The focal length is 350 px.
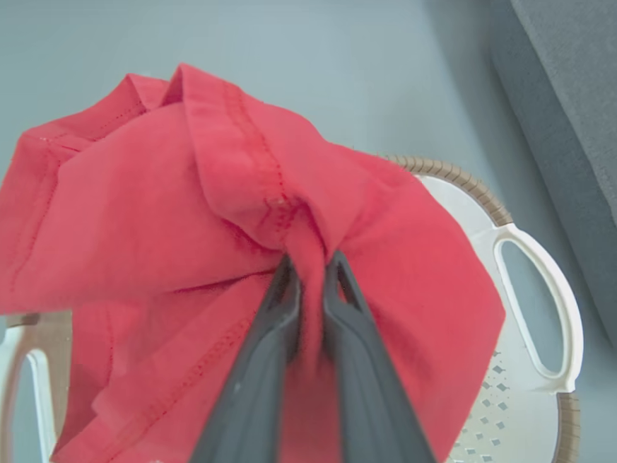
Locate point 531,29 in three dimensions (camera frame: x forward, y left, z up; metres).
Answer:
(0.374, -0.246, 0.223)

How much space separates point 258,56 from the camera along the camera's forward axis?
15.49 inches

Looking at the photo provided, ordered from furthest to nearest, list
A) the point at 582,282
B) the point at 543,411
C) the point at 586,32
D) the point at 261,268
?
the point at 582,282
the point at 586,32
the point at 543,411
the point at 261,268

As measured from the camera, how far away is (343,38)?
0.43 m

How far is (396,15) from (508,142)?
0.754 feet

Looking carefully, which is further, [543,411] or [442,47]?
[442,47]

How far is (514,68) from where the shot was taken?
41.4 cm

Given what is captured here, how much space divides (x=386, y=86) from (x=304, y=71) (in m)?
0.10

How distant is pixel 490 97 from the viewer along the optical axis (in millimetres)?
476

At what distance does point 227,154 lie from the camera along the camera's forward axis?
10.4cm

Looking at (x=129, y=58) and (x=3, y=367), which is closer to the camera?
(x=3, y=367)

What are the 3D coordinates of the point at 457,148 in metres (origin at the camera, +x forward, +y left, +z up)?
(0.437, -0.190, 0.106)

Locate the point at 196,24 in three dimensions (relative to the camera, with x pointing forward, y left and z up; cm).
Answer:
(38.3, 12.3, 22.9)

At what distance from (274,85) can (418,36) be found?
0.23 m

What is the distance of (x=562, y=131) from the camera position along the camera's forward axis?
0.37 meters

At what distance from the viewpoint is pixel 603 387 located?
0.39 metres

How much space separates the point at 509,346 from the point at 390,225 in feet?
0.60

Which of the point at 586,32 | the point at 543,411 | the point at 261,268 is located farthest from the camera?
the point at 586,32

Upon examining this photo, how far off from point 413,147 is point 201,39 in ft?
0.88

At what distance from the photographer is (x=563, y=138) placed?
14.42 inches

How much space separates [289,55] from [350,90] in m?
0.08

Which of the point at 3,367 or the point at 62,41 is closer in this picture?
the point at 3,367

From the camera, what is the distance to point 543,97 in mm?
380
